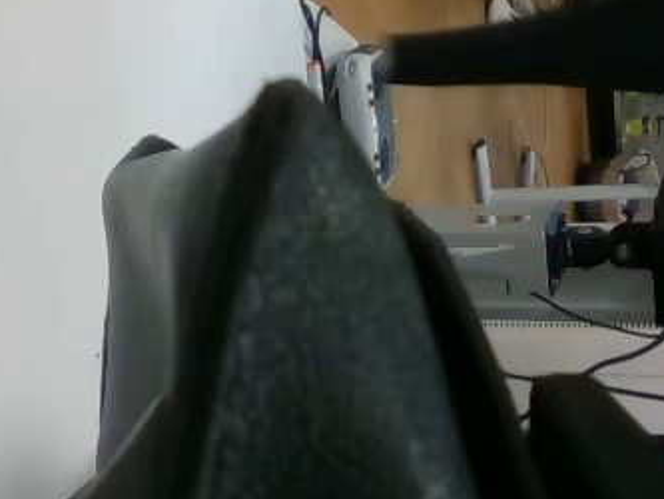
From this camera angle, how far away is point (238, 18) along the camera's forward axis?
663 mm

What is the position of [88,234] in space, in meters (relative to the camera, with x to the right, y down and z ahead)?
(-0.106, -0.007, 0.534)

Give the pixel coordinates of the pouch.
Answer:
[322, 404]

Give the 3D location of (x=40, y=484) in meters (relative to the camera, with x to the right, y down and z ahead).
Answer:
(-0.120, 0.096, 0.511)

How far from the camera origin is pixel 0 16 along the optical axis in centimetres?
47.1

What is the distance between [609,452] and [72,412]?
45.2 cm

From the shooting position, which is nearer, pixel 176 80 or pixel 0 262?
pixel 0 262

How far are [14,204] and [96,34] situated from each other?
93mm

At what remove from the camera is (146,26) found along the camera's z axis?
22.49 inches

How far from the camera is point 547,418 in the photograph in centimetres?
11.1

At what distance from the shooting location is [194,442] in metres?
0.100

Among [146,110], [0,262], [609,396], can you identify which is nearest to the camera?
[609,396]

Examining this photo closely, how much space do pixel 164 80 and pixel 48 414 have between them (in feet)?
0.566

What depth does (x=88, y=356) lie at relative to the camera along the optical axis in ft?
1.766

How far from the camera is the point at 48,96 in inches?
19.78

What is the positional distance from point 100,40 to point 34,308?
123mm

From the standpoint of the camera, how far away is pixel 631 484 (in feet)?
0.312

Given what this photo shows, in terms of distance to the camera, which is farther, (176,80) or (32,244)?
(176,80)
